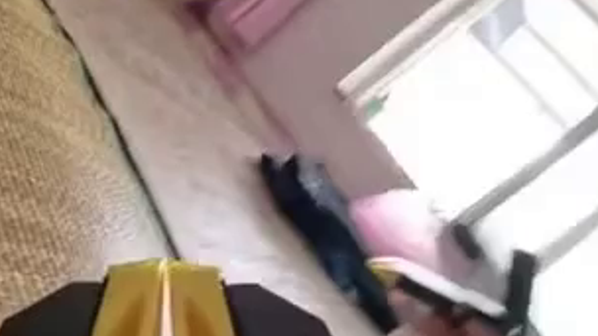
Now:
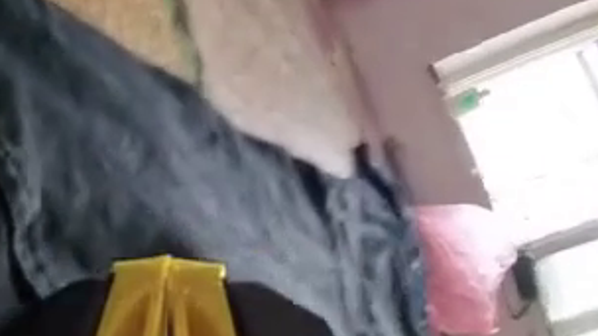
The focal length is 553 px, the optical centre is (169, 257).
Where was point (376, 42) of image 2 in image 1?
[278, 82]
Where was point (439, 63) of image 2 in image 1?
[341, 83]
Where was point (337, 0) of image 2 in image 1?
[238, 56]
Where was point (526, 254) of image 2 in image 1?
[463, 218]
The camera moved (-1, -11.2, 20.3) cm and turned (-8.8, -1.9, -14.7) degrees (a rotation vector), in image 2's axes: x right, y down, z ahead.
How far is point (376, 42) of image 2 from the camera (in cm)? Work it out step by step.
In image 1: (278, 82)
Lens distortion: too large to triangulate
Depth by eye ≈ 187.6 cm
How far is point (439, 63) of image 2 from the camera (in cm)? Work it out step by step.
In image 1: (341, 83)
Lens distortion: too large to triangulate
Depth by eye ≈ 175.5 cm
